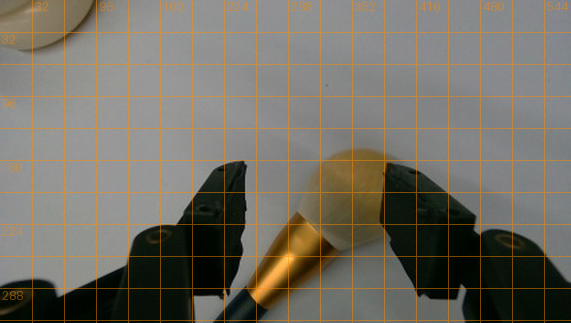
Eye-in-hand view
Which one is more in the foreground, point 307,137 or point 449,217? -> point 449,217
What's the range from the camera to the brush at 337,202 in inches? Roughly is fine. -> 6
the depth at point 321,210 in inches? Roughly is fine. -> 6
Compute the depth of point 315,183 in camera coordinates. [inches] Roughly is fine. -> 6
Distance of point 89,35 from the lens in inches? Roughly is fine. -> 9
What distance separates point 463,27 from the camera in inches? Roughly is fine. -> 7
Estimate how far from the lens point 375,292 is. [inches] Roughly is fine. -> 6
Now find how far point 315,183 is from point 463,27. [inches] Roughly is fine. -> 6
